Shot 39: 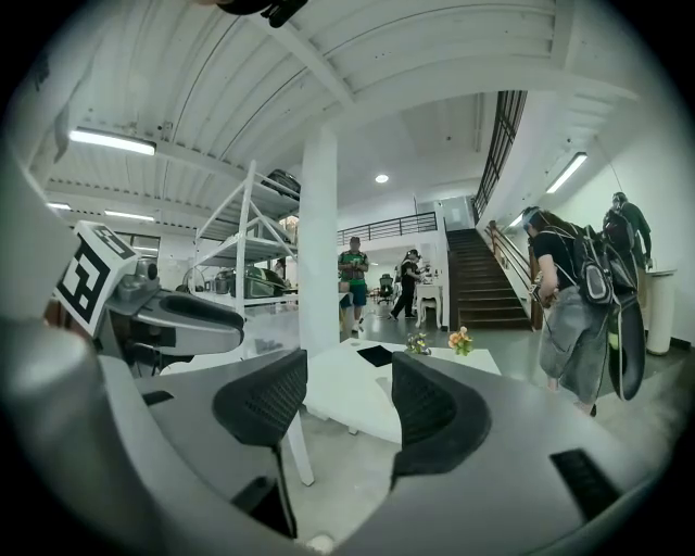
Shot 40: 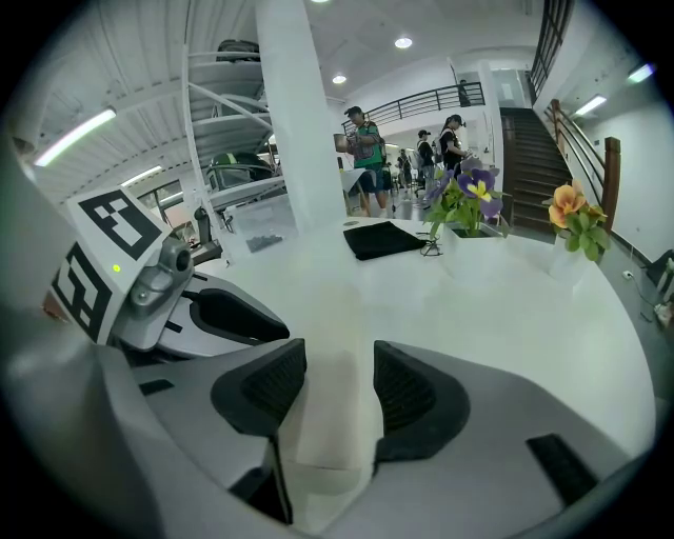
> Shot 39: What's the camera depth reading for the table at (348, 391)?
About 0.49 metres
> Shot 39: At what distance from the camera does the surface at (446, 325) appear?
About 2.36 metres
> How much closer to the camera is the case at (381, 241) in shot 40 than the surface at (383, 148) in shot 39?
3.96 metres
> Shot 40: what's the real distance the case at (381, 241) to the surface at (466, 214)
About 0.20 metres
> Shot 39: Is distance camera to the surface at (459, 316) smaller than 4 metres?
Yes
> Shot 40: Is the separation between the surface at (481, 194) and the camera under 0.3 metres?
Yes
